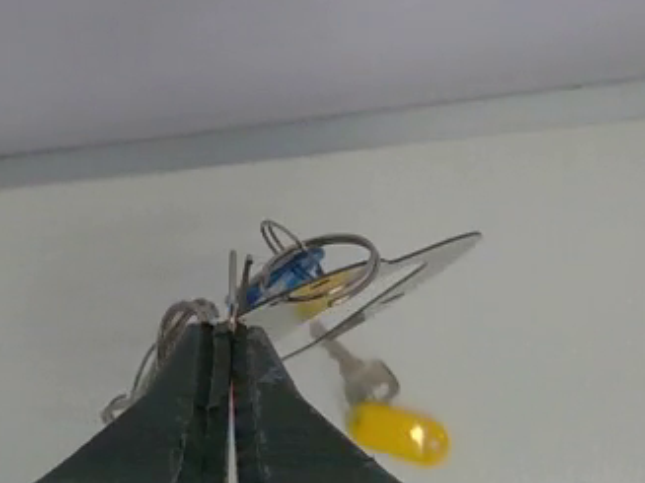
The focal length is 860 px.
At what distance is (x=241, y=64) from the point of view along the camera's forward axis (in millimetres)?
417

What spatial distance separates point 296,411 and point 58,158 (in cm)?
41.9

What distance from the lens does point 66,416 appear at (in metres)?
0.444

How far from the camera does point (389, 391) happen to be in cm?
43.0

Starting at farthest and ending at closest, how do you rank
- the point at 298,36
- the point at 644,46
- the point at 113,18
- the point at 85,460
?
the point at 644,46, the point at 298,36, the point at 113,18, the point at 85,460

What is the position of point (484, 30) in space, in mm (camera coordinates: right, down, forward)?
(74, -98, 404)

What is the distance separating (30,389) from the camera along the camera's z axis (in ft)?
1.473

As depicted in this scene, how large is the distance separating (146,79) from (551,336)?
23.6 centimetres

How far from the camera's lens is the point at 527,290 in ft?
1.436

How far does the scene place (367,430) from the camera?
16.65 inches

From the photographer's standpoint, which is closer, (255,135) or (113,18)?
(113,18)

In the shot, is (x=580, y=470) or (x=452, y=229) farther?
(x=452, y=229)

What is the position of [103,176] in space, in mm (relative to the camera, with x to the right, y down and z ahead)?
(-126, -37, 482)

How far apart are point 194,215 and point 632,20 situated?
0.237 meters

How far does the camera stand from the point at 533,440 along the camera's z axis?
41.9 cm

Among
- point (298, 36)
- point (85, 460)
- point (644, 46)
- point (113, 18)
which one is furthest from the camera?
point (644, 46)

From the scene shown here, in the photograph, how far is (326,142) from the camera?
1.548 feet

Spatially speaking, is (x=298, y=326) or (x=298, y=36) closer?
(x=298, y=36)

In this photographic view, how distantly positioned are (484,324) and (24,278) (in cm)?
24.8

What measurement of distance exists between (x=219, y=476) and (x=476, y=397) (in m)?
0.354

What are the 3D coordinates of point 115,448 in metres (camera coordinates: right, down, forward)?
(-0.022, 0.022, 0.087)

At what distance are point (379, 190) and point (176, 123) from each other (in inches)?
4.63

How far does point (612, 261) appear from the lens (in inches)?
17.21
